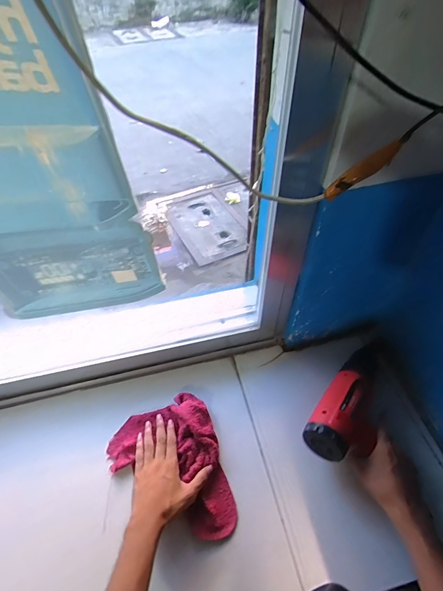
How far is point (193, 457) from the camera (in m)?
0.54
